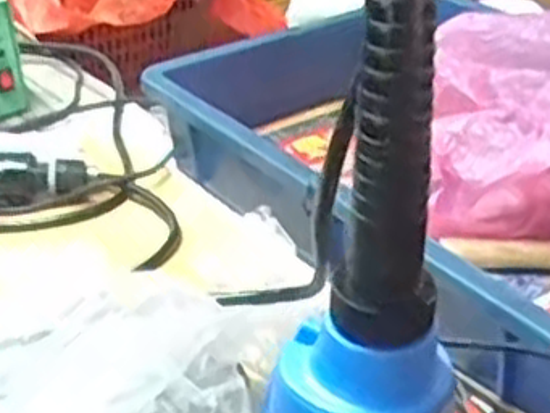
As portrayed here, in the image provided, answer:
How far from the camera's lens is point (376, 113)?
15.8cm

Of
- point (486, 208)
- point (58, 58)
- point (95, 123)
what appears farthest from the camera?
point (58, 58)

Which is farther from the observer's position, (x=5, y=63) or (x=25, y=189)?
(x=5, y=63)

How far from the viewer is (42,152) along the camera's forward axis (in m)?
0.79

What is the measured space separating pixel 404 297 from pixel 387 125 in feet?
0.10

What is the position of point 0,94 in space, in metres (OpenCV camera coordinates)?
(-0.226, -0.092, 0.832)

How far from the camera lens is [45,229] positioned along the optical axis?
0.69 meters

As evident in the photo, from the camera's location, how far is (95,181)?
72.0 centimetres

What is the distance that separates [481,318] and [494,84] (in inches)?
7.76

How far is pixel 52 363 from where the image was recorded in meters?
0.46

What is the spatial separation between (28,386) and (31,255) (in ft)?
0.71

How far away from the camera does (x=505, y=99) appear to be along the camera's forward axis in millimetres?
627

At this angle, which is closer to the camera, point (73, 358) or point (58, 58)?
point (73, 358)

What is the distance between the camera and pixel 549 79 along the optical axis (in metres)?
0.62

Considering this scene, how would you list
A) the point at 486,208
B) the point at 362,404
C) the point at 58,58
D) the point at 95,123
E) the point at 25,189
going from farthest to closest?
the point at 58,58 → the point at 95,123 → the point at 25,189 → the point at 486,208 → the point at 362,404

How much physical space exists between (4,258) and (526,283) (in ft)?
1.09

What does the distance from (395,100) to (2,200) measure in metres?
0.60

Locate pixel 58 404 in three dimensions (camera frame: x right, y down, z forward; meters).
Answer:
(-0.095, 0.087, 0.442)

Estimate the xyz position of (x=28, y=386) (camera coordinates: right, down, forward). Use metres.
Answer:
(-0.112, 0.082, 0.455)

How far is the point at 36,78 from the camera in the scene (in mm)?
920

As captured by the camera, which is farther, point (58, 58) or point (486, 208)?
point (58, 58)

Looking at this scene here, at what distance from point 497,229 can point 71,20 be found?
551mm

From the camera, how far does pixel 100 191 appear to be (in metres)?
0.72
